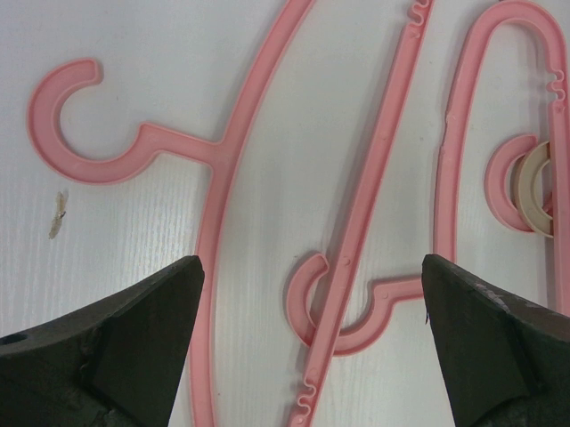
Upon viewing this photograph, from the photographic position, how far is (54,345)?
71 mm

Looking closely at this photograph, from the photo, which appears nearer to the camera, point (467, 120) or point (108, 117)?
point (108, 117)

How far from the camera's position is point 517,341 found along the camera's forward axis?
0.246 ft

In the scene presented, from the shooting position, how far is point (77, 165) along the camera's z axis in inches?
9.92

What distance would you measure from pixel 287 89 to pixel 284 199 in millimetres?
77

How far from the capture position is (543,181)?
292mm

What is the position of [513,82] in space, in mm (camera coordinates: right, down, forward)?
(181, -104, 289)

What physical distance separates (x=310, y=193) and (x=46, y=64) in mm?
184

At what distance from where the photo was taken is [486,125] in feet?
0.941

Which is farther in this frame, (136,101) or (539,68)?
(539,68)

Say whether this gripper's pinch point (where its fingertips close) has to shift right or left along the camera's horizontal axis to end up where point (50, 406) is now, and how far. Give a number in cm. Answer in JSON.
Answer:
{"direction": "left", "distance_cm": 5.0}

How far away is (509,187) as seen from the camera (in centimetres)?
29.1

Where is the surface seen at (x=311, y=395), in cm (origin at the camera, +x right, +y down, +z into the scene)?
(1.9, 12.8, 27.0)

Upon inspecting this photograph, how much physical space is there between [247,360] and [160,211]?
118mm

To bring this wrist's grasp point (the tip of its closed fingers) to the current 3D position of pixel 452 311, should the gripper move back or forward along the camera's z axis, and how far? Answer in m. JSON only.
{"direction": "back", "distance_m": 0.037}

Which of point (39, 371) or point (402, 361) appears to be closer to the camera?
point (39, 371)

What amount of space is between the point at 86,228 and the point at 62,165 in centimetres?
4.1

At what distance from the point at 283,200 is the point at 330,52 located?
0.364 feet

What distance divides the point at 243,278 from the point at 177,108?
0.399 ft

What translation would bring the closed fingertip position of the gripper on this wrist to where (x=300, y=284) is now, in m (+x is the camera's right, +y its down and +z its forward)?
(0.001, 0.031, 0.122)

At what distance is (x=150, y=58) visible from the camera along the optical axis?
0.257m

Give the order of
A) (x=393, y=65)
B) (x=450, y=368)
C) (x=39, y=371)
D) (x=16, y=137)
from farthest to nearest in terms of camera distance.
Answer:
(x=393, y=65) → (x=16, y=137) → (x=450, y=368) → (x=39, y=371)

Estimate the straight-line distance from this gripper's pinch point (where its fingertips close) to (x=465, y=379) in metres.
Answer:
0.066

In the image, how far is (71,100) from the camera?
25.1cm

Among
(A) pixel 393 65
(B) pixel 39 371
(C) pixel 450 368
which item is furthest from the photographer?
(A) pixel 393 65

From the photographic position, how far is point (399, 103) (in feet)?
0.903

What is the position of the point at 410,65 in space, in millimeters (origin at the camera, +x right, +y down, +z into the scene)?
(92, -109, 276)
